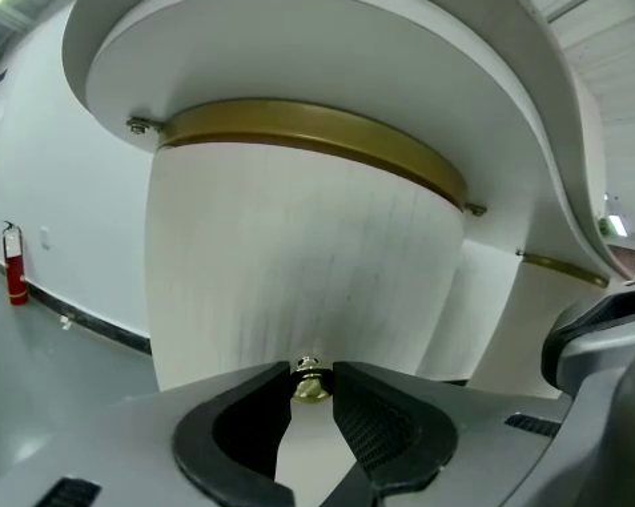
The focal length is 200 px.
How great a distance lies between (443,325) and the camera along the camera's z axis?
2.363 ft

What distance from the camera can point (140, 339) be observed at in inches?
24.72

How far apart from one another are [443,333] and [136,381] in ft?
4.057

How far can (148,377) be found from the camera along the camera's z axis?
54.7 centimetres

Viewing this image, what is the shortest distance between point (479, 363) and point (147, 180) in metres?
1.288

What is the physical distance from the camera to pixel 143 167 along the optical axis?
541 millimetres

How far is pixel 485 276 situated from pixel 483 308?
151 millimetres

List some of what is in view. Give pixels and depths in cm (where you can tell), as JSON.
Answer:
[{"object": "white cabinet", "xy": [316, 45]}, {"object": "red fire extinguisher", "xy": [12, 274]}, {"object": "small brass drawer knob", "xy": [310, 387], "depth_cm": 9.2}, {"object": "brass trim strip", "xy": [316, 140]}]

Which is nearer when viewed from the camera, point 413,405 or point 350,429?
point 413,405

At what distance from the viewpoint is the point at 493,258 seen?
68.3cm

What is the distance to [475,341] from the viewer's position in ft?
2.484

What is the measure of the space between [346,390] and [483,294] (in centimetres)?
93.9

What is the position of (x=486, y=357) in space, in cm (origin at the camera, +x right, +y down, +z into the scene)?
(55.3, 32.7, 49.9)

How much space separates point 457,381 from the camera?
80.1 cm

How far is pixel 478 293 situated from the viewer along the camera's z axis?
2.329 feet

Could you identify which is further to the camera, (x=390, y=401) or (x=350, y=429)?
(x=350, y=429)

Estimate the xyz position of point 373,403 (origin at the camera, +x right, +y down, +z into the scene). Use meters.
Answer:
(0.022, 0.058, 0.065)
